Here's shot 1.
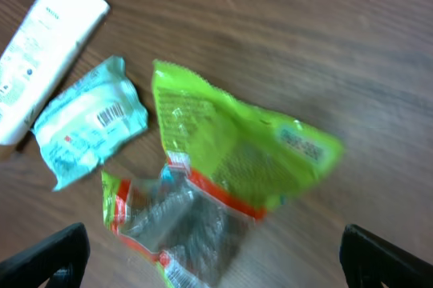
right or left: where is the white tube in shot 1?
left
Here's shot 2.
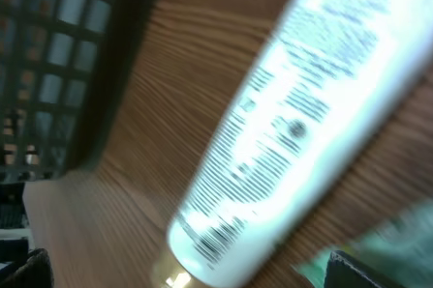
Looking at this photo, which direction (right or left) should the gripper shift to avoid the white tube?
left
